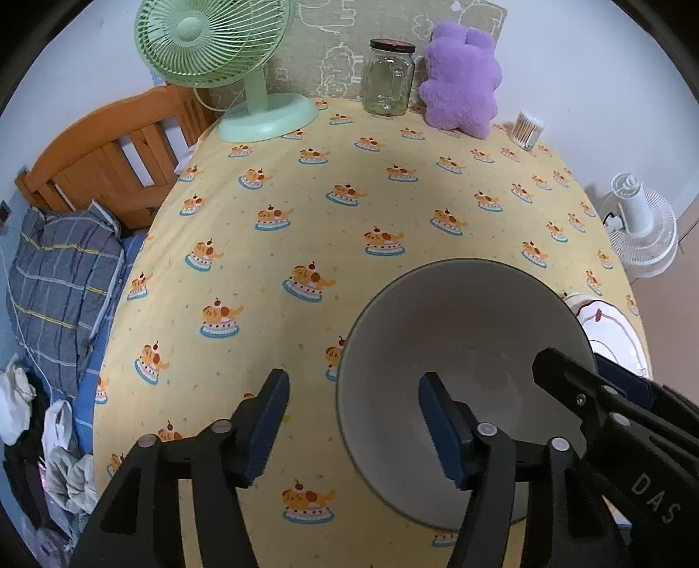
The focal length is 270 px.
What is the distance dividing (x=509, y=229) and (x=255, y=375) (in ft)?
1.015

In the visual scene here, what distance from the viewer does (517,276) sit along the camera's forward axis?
0.120 meters

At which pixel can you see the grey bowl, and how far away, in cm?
[463,350], 14.5 cm

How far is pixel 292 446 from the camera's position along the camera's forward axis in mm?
171

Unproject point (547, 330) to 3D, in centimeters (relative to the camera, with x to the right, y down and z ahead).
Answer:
(10.5, 1.3, 11.6)

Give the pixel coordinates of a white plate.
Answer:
[612, 332]

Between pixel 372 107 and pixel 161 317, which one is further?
pixel 372 107

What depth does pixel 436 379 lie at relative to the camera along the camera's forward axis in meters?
0.098

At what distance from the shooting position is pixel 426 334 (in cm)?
14.0

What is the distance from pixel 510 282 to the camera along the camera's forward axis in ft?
0.406

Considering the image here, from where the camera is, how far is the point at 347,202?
0.271 m

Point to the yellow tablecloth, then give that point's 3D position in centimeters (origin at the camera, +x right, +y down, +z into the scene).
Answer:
(332,227), at (-1.9, -7.5, 25.5)

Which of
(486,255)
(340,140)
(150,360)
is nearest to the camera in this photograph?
(150,360)

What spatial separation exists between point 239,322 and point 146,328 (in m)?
0.101

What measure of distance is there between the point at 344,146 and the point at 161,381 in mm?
348

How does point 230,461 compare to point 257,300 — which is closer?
point 230,461

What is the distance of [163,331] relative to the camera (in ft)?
0.654

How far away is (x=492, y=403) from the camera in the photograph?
5.39 inches

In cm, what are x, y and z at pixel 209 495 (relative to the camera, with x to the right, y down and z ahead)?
(-3.4, 4.5, 4.5)

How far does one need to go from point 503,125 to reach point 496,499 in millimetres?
642
